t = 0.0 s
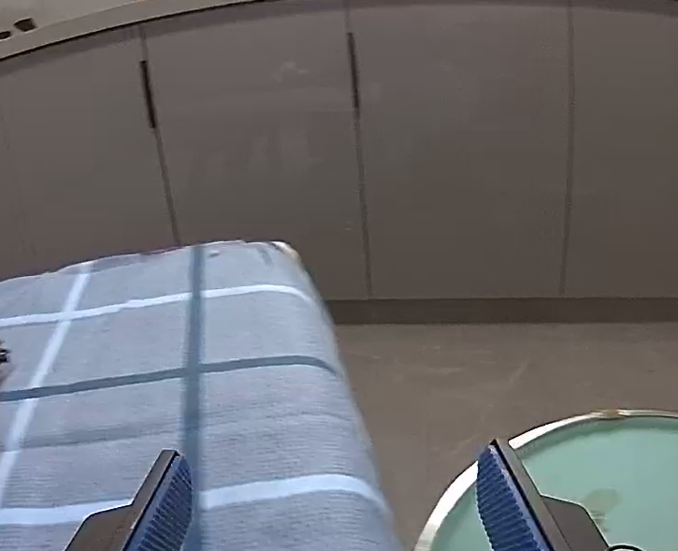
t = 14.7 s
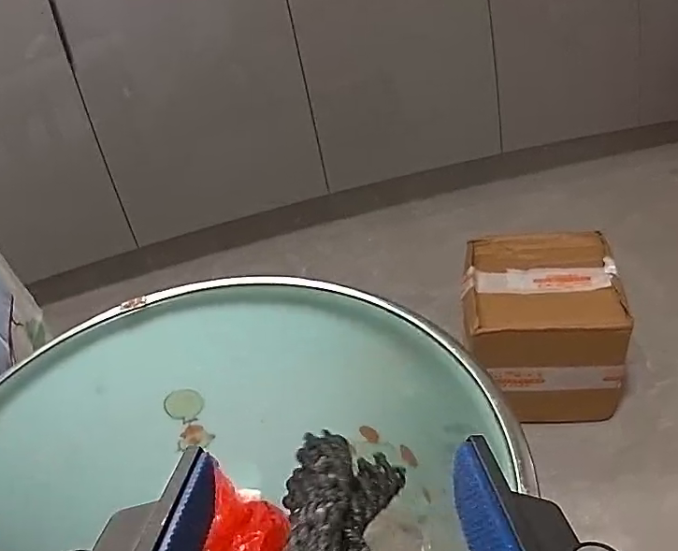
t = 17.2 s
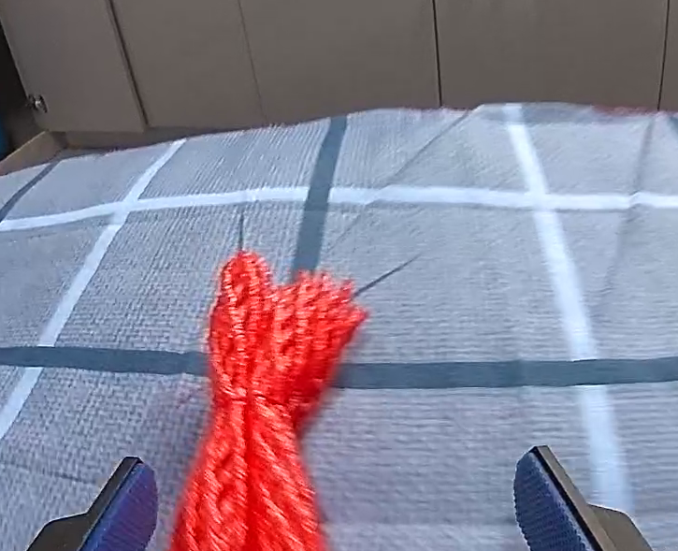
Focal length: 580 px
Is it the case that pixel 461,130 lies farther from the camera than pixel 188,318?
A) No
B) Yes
B
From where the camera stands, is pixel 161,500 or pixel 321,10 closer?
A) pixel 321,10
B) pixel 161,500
B
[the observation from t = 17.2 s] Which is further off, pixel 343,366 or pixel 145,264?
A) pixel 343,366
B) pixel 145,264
B
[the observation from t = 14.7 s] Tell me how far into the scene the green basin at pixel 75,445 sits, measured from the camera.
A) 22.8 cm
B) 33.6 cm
A
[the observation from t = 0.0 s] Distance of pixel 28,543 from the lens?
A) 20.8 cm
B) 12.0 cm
A
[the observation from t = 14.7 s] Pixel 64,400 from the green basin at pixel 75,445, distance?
2.2 cm.
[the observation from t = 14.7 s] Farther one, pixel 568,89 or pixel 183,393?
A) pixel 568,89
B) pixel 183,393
A
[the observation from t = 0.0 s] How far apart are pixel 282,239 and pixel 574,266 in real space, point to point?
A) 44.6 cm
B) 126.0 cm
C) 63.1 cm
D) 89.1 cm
C
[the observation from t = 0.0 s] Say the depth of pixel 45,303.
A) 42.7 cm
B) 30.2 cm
A
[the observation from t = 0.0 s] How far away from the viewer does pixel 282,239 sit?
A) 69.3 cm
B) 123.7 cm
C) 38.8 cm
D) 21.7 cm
B
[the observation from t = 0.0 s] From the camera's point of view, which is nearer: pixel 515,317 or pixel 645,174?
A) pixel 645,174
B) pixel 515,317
A
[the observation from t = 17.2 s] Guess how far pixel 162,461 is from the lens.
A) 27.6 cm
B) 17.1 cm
B
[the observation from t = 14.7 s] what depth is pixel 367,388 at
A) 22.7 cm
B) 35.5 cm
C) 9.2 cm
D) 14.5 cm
A
